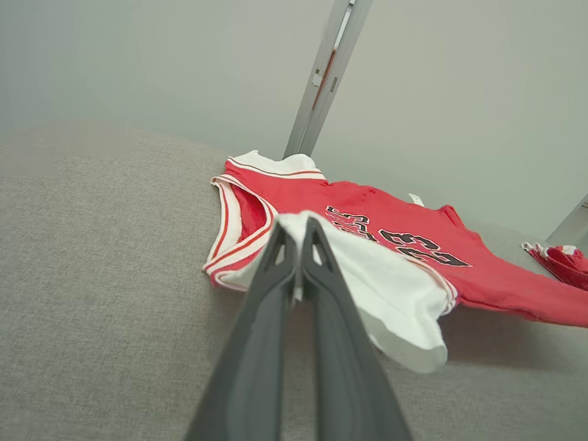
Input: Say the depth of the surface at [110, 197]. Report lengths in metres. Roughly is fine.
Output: Roughly 0.29 metres.
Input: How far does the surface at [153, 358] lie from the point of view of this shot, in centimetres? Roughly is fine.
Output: Roughly 19 centimetres.
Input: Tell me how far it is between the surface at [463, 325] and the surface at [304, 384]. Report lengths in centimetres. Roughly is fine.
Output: Roughly 20 centimetres.
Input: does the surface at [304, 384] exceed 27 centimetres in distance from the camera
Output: No.
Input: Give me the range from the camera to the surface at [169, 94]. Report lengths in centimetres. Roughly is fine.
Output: Roughly 70 centimetres.
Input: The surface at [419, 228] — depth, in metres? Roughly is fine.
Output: Roughly 0.44 metres.
